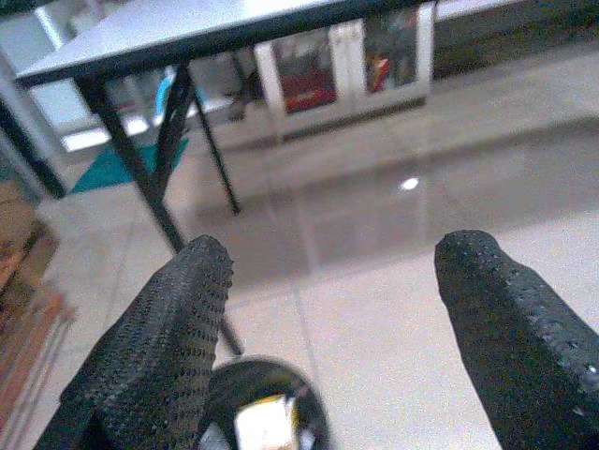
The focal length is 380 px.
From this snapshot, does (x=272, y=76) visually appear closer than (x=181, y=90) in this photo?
No

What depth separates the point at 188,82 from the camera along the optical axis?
70.0 centimetres

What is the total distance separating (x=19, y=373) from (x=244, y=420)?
25.80 inches

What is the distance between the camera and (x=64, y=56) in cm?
49.9

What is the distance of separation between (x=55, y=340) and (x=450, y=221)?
44.54 inches

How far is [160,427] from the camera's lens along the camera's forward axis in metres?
0.062

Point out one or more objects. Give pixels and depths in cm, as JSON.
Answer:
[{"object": "bin", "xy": [265, 414], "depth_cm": 62.2}]

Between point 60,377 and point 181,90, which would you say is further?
point 60,377

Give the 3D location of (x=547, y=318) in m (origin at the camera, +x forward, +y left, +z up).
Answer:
(0.063, -0.041, -0.016)

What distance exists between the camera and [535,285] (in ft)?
0.230

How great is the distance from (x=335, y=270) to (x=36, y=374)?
792mm

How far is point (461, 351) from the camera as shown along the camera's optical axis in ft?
0.290

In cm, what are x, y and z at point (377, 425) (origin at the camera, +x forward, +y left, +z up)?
(72.3, -14.5, -38.4)

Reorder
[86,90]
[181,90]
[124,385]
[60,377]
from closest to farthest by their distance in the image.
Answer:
1. [124,385]
2. [86,90]
3. [181,90]
4. [60,377]

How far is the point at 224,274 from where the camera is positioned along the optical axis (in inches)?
3.90

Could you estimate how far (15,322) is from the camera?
40.96 inches

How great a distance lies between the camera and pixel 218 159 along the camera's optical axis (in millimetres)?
1190

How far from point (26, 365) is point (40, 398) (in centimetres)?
10.5
